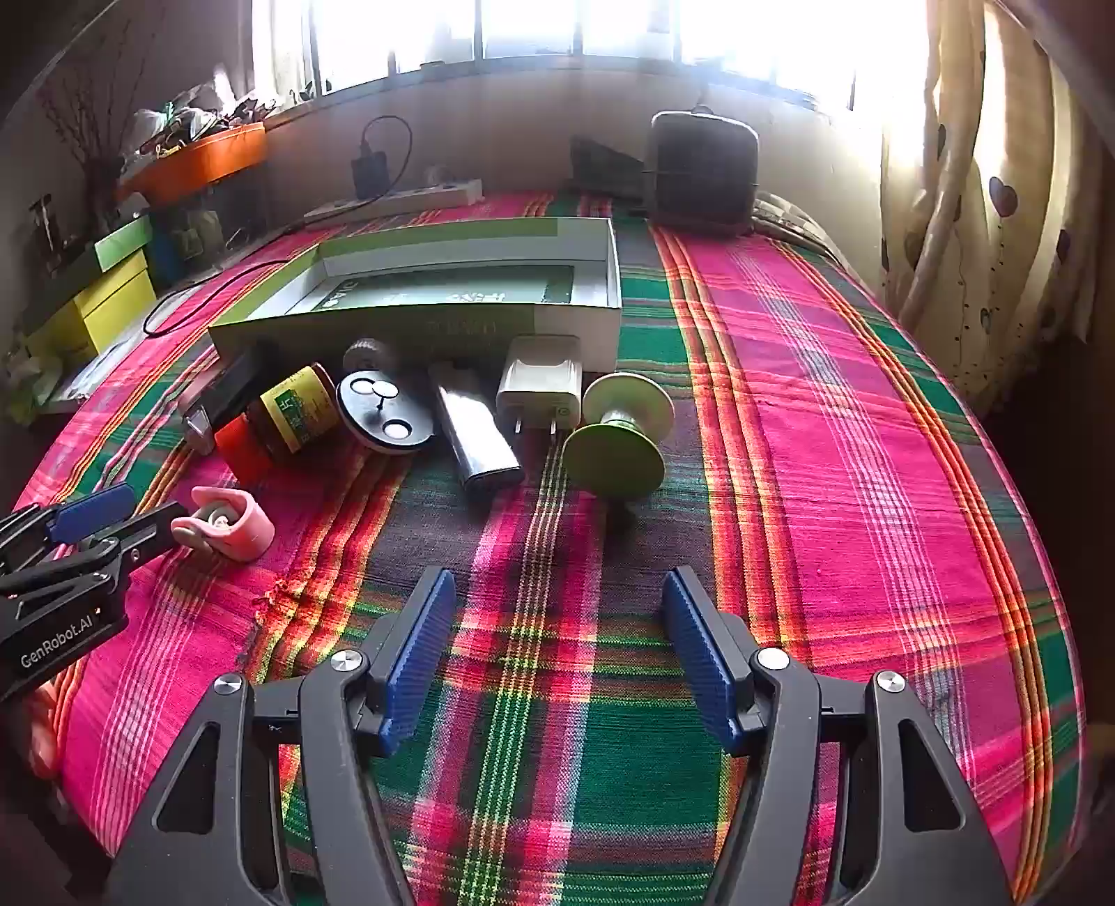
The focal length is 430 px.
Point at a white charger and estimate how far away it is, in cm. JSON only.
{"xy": [540, 387], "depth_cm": 16.2}
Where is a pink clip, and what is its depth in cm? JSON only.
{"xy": [227, 523], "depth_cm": 12.3}
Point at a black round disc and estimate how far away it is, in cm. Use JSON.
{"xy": [383, 412], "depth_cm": 15.7}
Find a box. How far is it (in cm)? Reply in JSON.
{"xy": [433, 327], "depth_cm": 18.8}
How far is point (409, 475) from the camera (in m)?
0.157
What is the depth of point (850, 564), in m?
0.125
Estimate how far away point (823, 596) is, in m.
0.118
